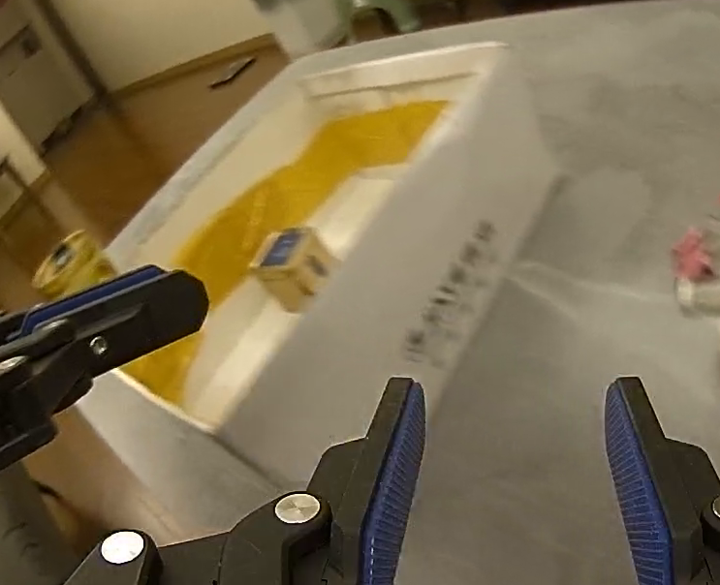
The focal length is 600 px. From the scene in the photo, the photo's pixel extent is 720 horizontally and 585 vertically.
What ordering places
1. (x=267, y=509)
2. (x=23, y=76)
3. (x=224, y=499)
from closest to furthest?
(x=267, y=509), (x=224, y=499), (x=23, y=76)

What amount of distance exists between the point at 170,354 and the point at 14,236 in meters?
4.126

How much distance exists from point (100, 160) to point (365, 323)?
3938mm

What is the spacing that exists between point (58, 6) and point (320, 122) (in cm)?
573.6

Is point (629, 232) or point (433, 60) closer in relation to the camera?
point (629, 232)

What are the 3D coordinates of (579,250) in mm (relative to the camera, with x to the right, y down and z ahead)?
(144, -27, 377)

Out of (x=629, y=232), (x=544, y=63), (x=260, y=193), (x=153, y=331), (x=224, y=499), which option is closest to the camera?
(x=153, y=331)

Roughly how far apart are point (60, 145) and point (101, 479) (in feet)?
15.966

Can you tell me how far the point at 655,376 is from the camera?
28.7 cm

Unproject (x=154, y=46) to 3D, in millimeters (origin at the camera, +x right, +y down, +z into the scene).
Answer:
(-1675, -1803, 4163)

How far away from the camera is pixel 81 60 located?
5.255m

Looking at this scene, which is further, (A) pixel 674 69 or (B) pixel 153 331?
(A) pixel 674 69

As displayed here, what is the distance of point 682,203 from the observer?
0.352m

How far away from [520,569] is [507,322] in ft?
0.533

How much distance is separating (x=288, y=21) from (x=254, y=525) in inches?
108.34

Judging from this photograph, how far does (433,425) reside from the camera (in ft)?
1.147

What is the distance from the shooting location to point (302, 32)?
8.317 ft

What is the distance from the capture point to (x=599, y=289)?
347mm

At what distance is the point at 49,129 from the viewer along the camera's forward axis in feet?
17.687

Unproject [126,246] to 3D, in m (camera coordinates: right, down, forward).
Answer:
(-0.352, -0.060, 0.844)

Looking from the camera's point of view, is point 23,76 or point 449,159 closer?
point 449,159

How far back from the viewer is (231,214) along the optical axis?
0.494m

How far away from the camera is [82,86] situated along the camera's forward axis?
18.131ft
